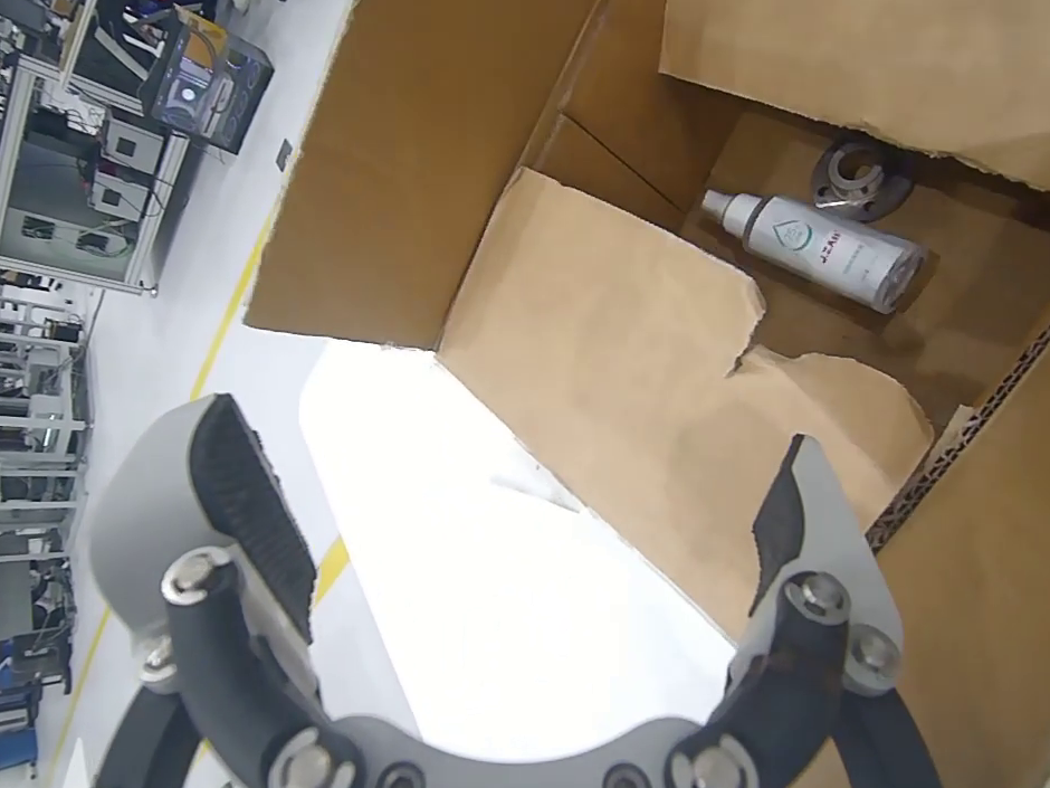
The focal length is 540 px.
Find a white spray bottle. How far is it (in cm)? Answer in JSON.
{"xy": [813, 249], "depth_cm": 30.3}
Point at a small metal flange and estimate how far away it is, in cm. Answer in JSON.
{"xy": [855, 176], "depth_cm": 31.6}
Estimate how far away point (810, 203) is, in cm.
33.0
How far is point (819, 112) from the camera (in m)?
0.235
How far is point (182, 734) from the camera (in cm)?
7.4
